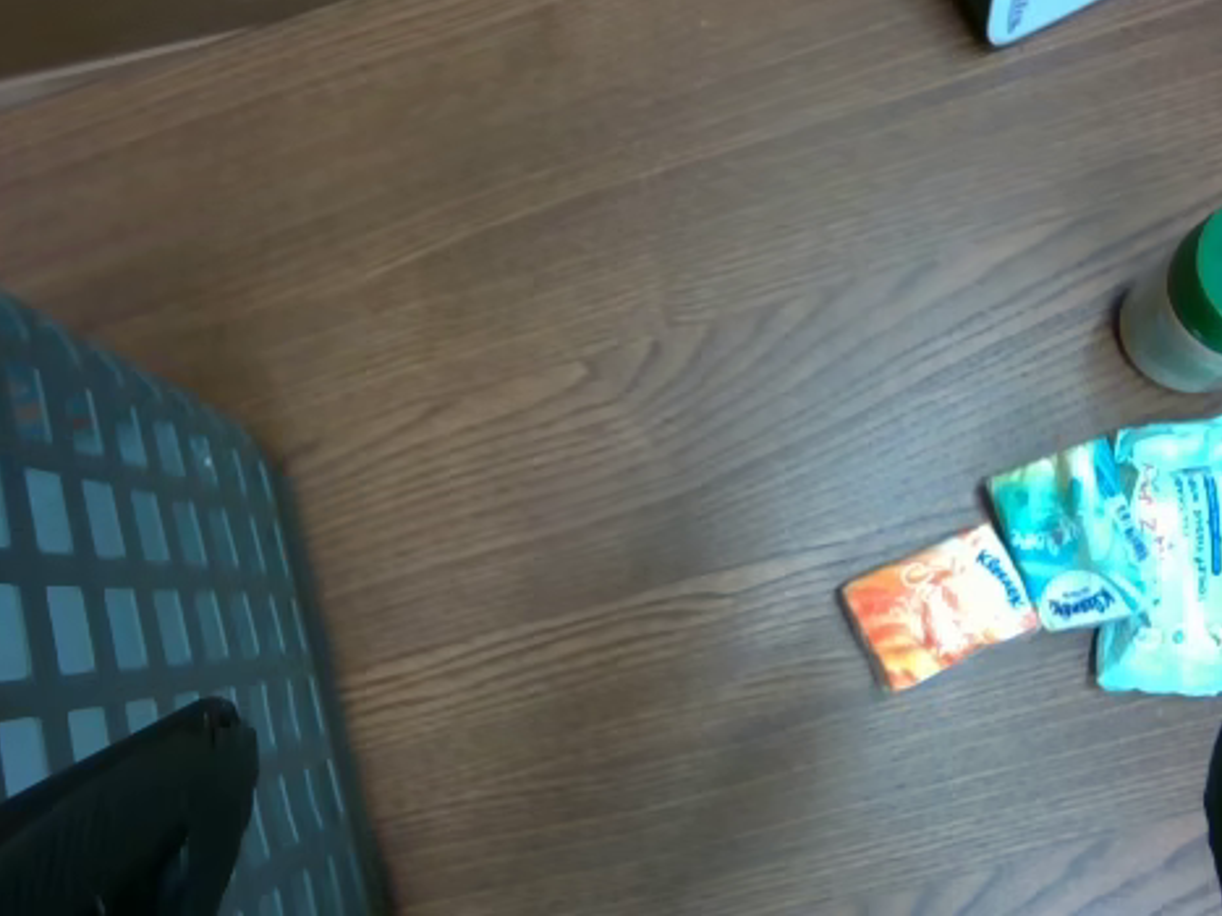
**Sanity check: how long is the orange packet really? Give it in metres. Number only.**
0.073

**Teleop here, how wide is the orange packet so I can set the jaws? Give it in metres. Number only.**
0.048

